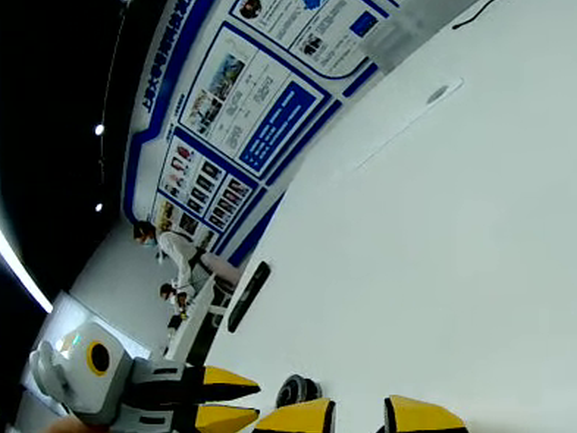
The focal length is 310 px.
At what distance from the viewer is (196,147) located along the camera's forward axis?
2.983 m

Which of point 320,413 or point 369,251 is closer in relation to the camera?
point 320,413

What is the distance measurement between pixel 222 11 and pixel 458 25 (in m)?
1.996

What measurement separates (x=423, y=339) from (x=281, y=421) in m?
0.112

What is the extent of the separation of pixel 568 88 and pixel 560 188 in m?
0.109

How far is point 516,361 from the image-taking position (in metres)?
0.095

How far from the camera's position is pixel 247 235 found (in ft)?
11.983

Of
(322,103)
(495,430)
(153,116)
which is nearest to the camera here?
(495,430)

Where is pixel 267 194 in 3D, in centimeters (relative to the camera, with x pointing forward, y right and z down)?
(312.8, -21.0, -22.1)

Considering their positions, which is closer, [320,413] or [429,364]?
[320,413]

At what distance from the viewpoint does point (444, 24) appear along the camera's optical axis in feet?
2.451

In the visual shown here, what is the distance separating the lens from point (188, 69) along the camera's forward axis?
2.406 meters

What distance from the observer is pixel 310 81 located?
2207mm

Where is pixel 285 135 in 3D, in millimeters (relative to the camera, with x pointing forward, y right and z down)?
(2609, -44, -689)

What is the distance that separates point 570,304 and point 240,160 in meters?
2.974

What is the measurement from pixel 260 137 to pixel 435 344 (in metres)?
2.681

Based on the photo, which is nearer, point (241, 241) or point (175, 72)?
point (175, 72)

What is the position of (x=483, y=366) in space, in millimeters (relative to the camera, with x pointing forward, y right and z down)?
(109, 87, 68)

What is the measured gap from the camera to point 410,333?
169 millimetres

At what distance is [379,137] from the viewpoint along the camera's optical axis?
513 millimetres

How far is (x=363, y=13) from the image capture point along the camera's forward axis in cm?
171.8

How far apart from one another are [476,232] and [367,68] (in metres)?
2.164

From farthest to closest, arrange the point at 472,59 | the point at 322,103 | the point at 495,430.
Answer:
the point at 322,103, the point at 472,59, the point at 495,430
